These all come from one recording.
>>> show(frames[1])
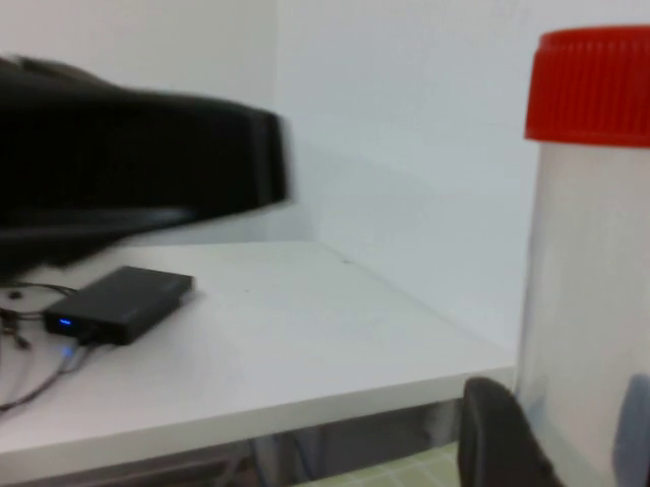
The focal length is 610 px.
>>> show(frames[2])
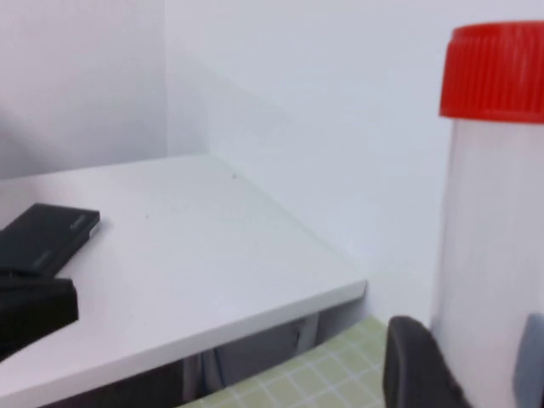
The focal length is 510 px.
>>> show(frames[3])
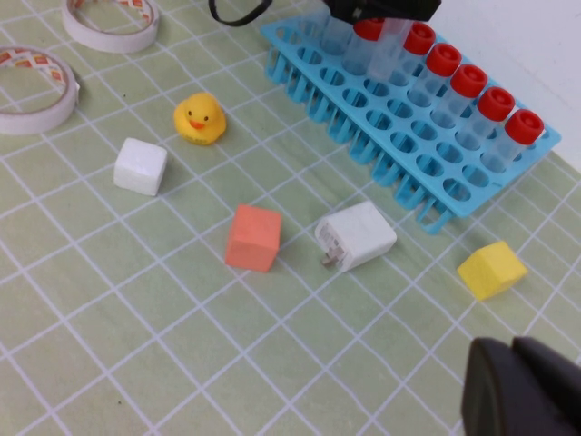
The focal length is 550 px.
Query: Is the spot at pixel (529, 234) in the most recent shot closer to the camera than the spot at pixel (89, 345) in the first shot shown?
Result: Yes.
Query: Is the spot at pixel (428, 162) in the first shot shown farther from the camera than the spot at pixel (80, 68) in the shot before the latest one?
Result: No.
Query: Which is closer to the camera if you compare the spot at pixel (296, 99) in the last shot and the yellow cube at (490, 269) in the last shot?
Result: The yellow cube at (490, 269) in the last shot.
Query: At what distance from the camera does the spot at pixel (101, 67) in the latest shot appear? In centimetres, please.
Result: 54.1 cm.
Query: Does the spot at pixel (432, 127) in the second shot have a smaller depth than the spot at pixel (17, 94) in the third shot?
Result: No.
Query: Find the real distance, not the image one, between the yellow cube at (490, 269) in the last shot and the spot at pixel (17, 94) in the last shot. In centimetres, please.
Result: 44.9 cm.
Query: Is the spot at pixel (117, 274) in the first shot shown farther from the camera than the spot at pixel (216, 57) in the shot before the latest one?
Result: No.
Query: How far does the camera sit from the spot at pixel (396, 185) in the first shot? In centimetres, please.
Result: 92.3 cm.
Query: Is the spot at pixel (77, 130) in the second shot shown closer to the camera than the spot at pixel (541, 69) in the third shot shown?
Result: No.
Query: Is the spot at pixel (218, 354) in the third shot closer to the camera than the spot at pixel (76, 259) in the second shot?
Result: Yes.
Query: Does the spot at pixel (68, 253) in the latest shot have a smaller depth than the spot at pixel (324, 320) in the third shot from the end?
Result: Yes.
